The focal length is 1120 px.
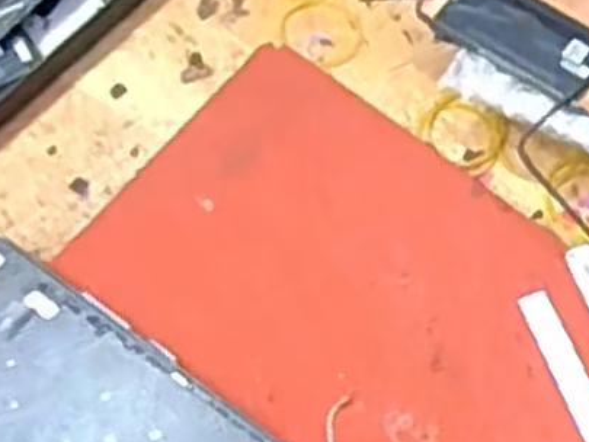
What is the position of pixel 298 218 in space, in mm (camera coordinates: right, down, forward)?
(2, 0, 369)

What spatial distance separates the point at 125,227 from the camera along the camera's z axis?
1.234 ft

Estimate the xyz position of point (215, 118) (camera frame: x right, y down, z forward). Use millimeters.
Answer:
(-25, -34, 391)

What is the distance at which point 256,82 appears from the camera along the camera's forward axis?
39.5 centimetres

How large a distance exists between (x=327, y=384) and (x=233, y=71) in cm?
11.9

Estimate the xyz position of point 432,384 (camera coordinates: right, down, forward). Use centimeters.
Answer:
(4.3, 5.1, 34.2)

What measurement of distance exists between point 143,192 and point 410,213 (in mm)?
88

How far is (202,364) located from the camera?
352 millimetres

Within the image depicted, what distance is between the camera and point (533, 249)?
358 mm

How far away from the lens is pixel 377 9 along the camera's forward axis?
0.402m

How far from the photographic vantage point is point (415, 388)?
0.342m

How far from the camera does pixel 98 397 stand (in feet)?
1.135

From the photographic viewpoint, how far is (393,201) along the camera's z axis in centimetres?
36.8

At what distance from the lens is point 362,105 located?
387 mm

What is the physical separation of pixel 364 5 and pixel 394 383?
0.141m

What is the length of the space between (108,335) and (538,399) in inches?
5.23

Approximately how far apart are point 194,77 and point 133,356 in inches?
4.15
